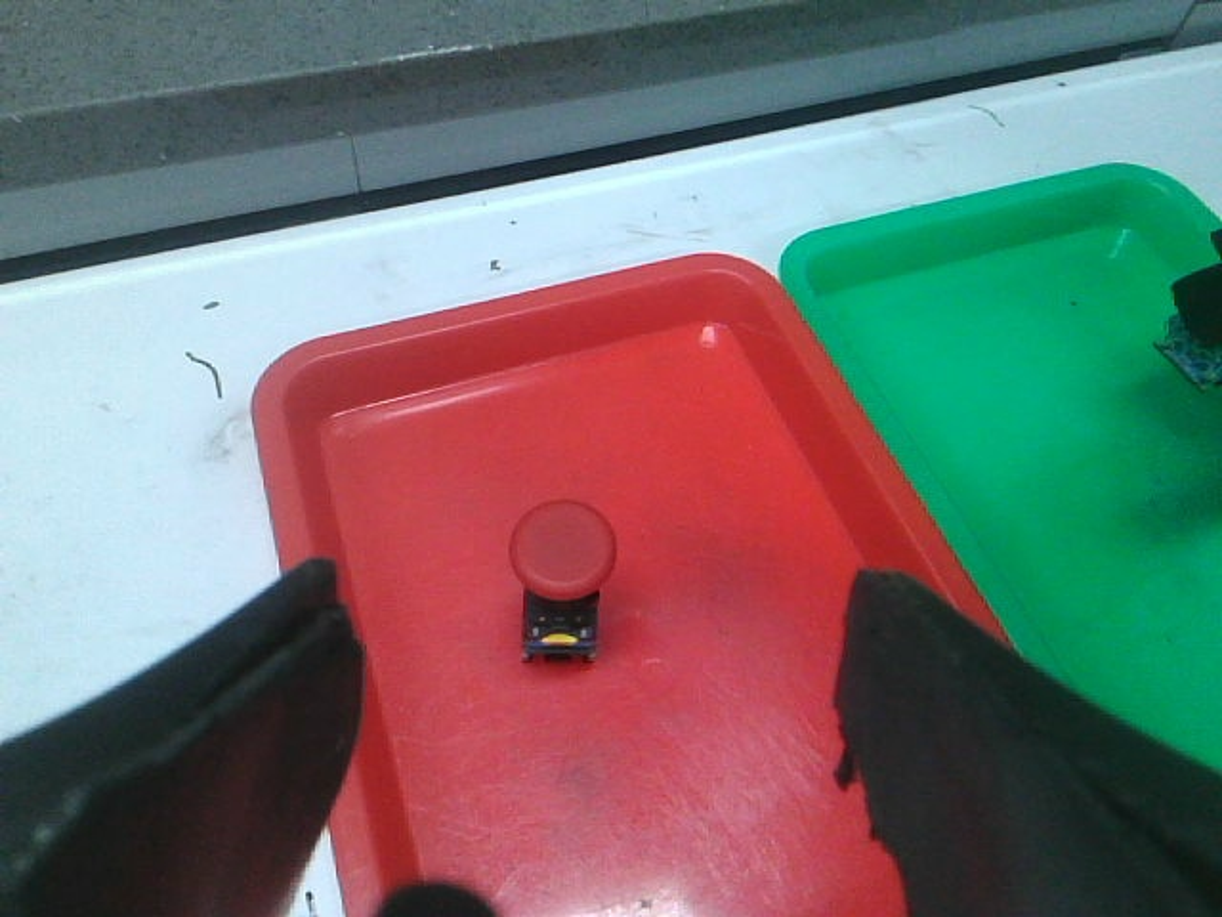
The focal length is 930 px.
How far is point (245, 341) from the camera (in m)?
0.474
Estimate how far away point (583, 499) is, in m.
0.427
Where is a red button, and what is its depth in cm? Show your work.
Position in the image: (562, 545)
Opposite edges: (510, 550), (615, 550)
Size in the image = 615 - 510 = 105 px
Real size ~ 3.7 cm
Depth = focal length * real size / size in the image = 930 * 3.7 / 105 = 32.8 cm
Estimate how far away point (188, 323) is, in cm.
47.8
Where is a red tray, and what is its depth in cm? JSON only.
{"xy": [652, 778], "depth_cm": 35.6}
